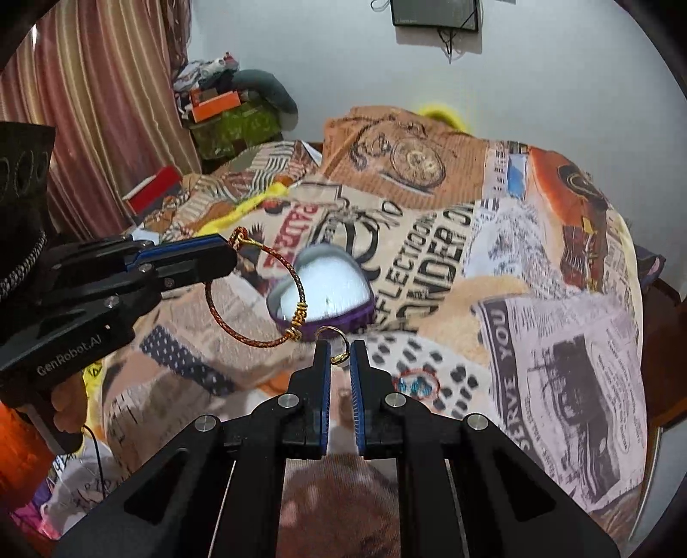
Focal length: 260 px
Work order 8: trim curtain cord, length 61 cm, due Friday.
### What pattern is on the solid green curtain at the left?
It isn't solid green; it has brownish and reddish stripes.

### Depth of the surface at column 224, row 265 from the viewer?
12.6 cm

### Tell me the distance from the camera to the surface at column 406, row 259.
29.0 cm

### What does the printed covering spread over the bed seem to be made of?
Fabric

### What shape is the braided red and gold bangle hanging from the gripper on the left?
A ring

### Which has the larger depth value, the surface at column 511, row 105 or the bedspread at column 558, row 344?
The surface at column 511, row 105

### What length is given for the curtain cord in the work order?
61 cm

